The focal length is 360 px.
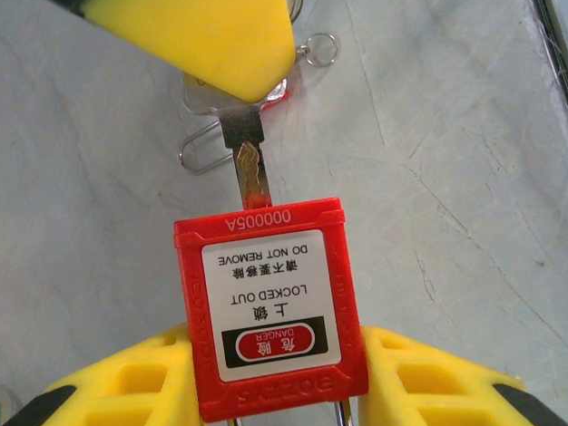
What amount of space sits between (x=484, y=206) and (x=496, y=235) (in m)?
0.017

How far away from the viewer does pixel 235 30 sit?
6.5cm

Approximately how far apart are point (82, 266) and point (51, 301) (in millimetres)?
64

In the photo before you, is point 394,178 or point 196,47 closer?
point 196,47

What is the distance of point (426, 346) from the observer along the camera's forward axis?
7.7 cm

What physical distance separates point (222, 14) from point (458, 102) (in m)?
0.185

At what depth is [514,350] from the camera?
7.79 inches

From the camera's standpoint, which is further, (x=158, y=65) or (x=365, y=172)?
(x=158, y=65)

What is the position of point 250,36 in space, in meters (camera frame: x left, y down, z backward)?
(0.006, -0.034, -0.067)

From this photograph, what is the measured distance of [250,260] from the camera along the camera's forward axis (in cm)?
7.6

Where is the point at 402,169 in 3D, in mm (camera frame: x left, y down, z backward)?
(-73, -27, -220)

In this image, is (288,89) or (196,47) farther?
(288,89)

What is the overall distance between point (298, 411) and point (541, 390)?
149 mm

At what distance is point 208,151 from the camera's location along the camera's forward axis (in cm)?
27.8

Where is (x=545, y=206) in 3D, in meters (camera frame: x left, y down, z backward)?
(-0.140, -0.004, -0.190)

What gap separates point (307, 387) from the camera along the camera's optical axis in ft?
0.249

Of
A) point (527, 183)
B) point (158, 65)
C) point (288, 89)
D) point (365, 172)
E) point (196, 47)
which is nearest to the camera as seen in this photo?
point (196, 47)

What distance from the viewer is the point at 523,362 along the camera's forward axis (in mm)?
196

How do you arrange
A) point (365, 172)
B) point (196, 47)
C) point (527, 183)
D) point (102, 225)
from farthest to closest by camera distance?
point (102, 225)
point (365, 172)
point (527, 183)
point (196, 47)

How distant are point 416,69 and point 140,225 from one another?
247 mm

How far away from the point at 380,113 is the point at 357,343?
0.177m

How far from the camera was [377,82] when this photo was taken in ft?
0.736

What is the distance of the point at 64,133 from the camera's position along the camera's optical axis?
34.8cm
